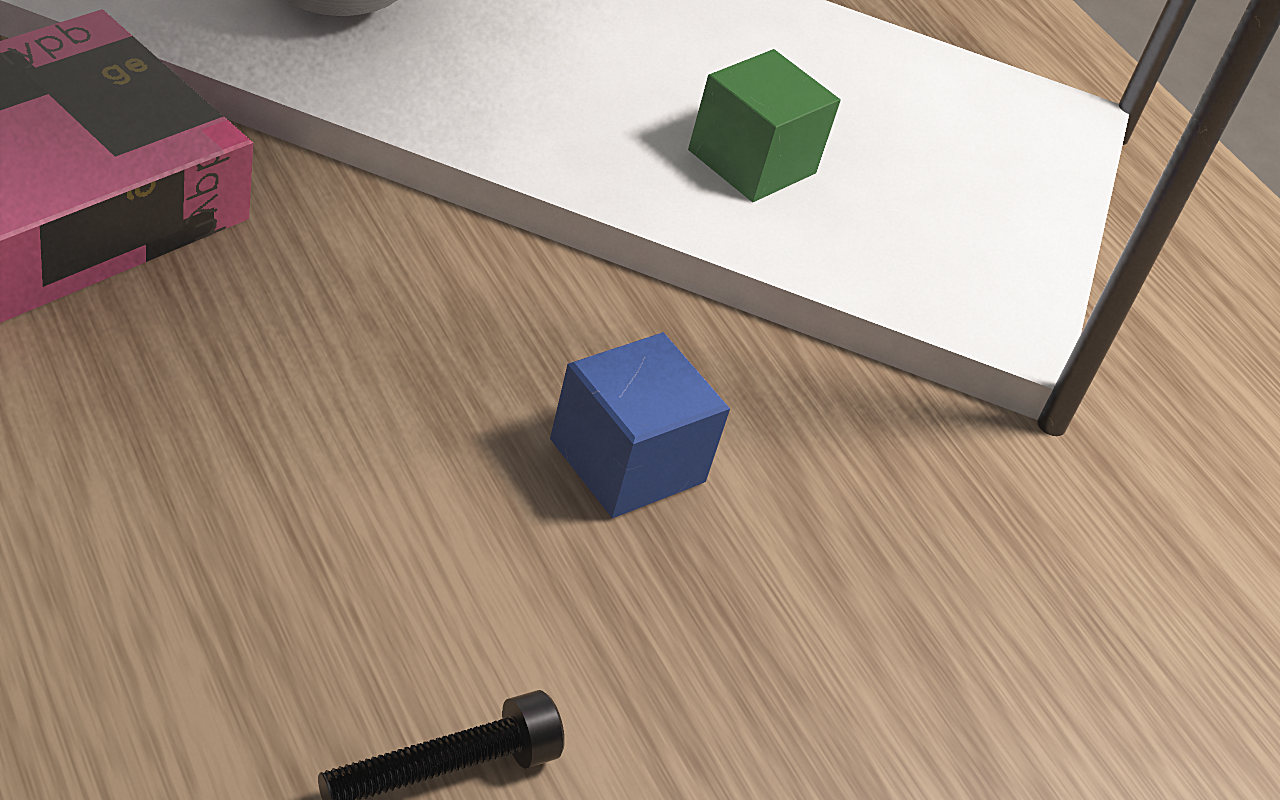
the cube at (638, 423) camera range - 42 centimetres
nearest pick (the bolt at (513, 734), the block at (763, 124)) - the bolt
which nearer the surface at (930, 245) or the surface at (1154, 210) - the surface at (1154, 210)
